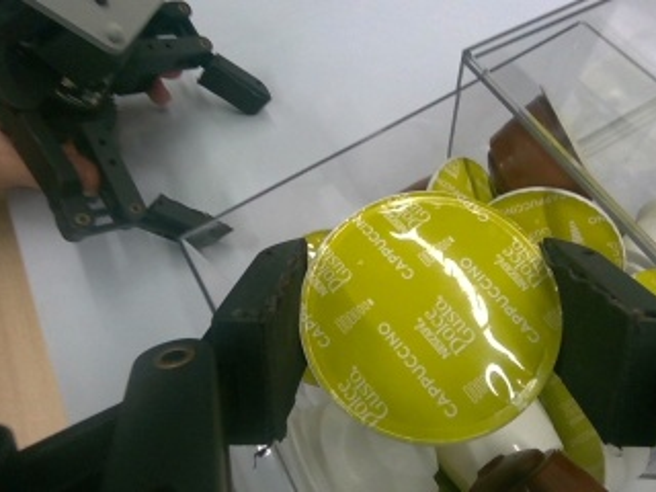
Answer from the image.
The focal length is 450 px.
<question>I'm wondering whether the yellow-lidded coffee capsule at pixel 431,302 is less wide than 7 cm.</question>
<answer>Yes</answer>
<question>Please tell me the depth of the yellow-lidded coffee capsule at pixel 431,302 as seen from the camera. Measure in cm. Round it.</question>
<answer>Roughly 9 cm from the viewpoint.</answer>
